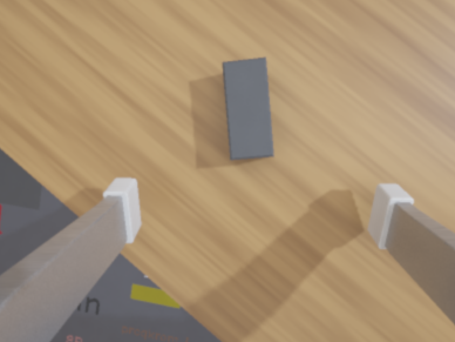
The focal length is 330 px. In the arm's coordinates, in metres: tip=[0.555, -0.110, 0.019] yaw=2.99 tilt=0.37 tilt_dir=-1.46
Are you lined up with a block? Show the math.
Block: pixel (248, 108)
Where the gripper would land: (256, 199)
Gap right in the image ≈ -0.005 m
Gap up in the image ≈ 0.045 m
Image right, in the arm's axes = (cos(yaw), sin(yaw)) = (cos(2.99), sin(2.99)) = (-0.989, 0.151)
Image up, in the arm's axes = (-sin(yaw), cos(yaw)) = (-0.151, -0.989)
Move = gap right × image right + gap up × image up = -0.005 × (-0.989, 0.151) + 0.045 × (-0.151, -0.989) = (-0.002, -0.045) m
Target = tip + move = (0.555, -0.110) + (-0.002, -0.045) = (0.553, -0.155) m
Distance to move = √((-0.002)² + (-0.045)²) = 0.045 m
Lined up (within 0.02 m)? 0.045 ≥ 0.02, so no
